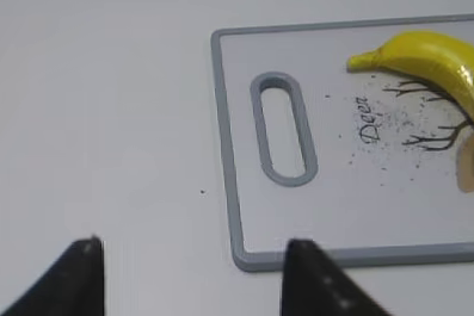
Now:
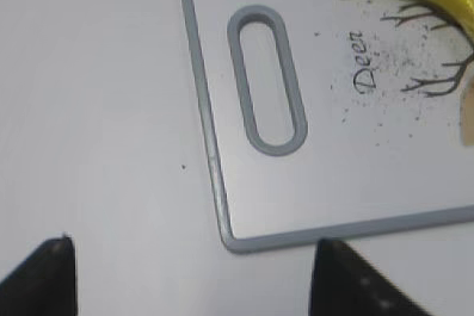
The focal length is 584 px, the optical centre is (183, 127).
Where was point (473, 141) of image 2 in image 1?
[469, 188]
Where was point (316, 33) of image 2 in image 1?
[327, 96]
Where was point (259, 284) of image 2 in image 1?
[265, 296]
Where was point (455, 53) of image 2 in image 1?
[449, 119]
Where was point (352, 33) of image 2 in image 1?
[358, 98]
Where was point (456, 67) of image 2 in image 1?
[451, 130]
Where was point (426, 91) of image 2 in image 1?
[425, 146]
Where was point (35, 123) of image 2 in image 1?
[72, 145]
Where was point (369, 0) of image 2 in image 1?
[373, 76]
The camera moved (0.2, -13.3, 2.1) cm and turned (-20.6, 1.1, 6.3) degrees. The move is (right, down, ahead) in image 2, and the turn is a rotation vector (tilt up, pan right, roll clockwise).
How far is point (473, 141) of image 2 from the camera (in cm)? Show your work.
Match in image 1: (469, 188)
Lens distortion: small
Without the rotation = (469, 188) rotated by (20.6, -1.1, -6.3) degrees = (459, -57)
Parallax in y = -57 − 141 = -198 px
Pixels from centre = -57 − 127 = -184 px
Depth = (focal length × move down − pixels from centre × move ahead) / parallax = (584 × (-13.3) − (-184) × 2.1) / (-198) = (-7767.2 − (-386.4)) / (-198) = -7380.8 / (-198) = 37.3 cm
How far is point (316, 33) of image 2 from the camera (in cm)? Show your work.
Match in image 1: (327, 96)
Lens distortion: small
Without the rotation = (327, 96) rotated by (20.6, -1.1, -6.3) degrees = (311, -145)
Parallax in y = -145 − 33 = -178 px
Pixels from centre = -145 − 127 = -272 px
Depth = (focal length × move down − pixels from centre × move ahead) / parallax = (584 × (-13.3) − (-272) × 2.1) / (-178) = (-7767.2 − (-571.2)) / (-178) = -7196 / (-178) = 40.4 cm
